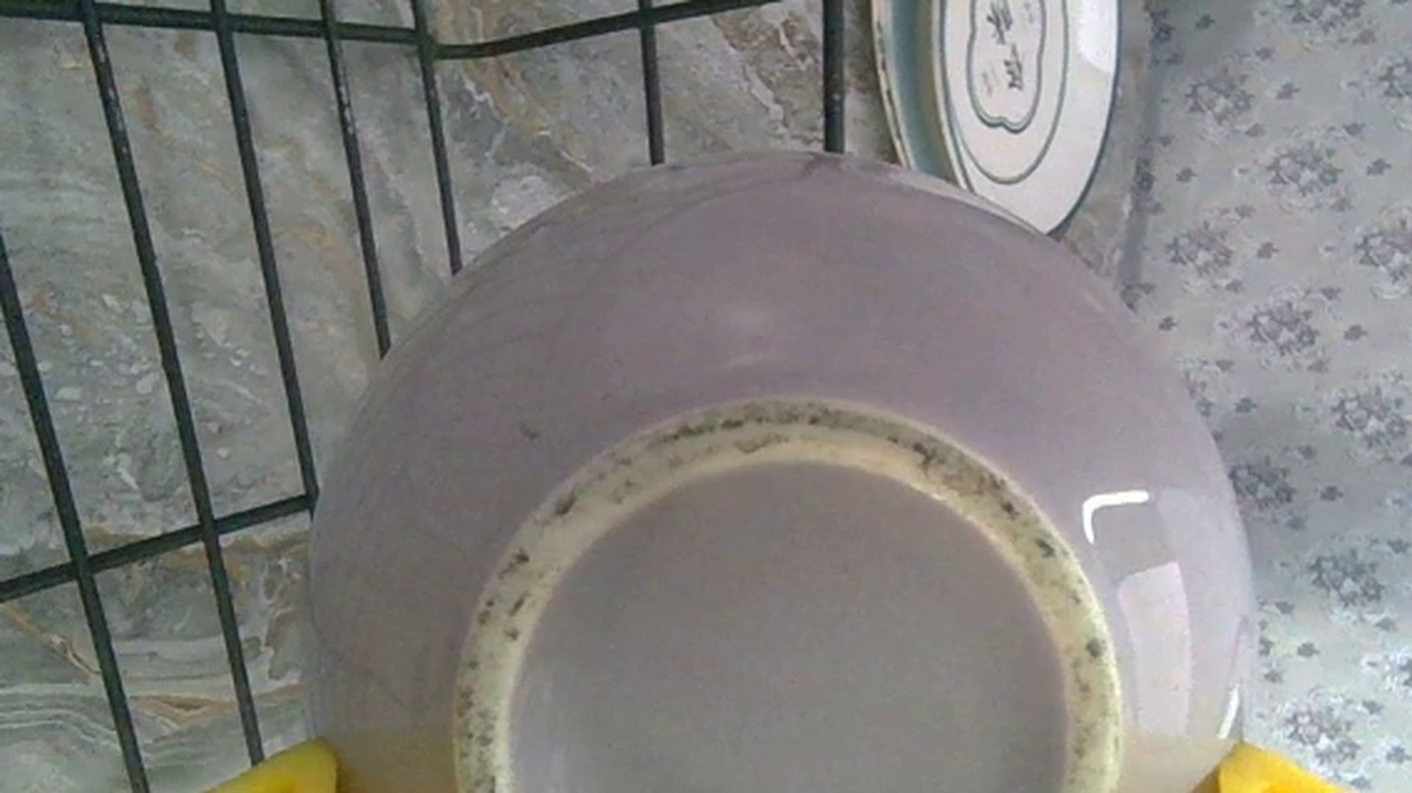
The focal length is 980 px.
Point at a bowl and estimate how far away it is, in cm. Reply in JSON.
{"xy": [774, 356], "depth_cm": 7.0}
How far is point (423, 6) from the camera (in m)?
0.267
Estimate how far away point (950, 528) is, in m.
0.068
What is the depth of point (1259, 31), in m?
0.724
